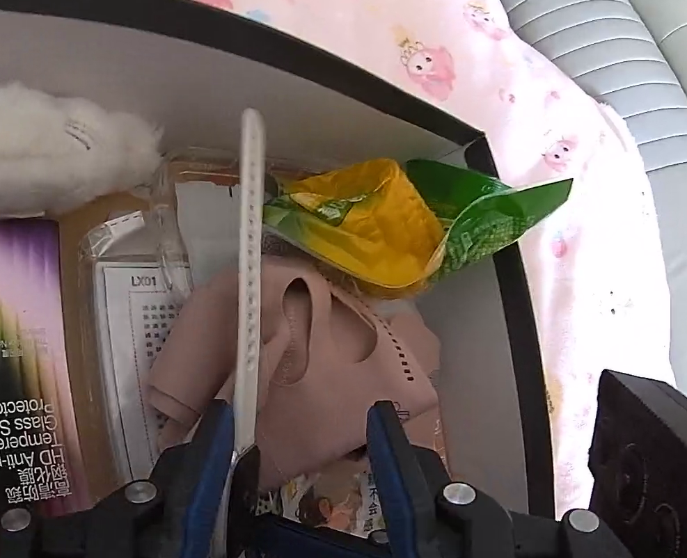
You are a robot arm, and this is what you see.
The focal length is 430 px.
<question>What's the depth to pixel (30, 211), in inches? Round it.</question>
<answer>5 in.</answer>
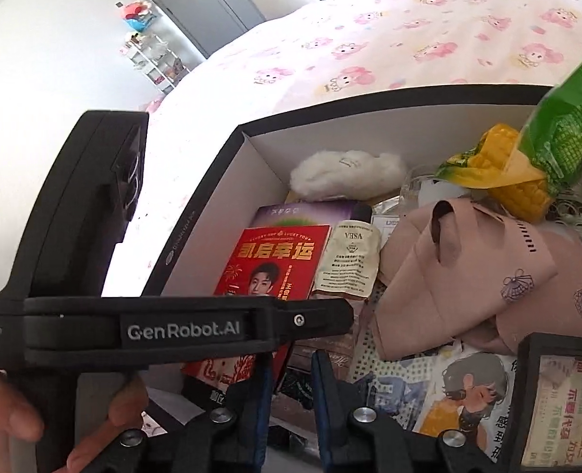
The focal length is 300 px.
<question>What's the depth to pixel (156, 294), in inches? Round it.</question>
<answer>8 in.</answer>
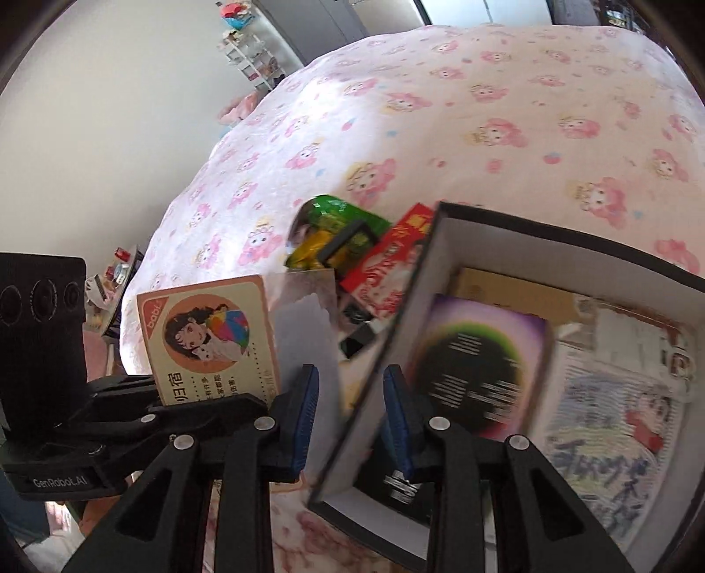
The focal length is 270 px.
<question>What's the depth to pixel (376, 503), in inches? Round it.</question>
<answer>7 in.</answer>
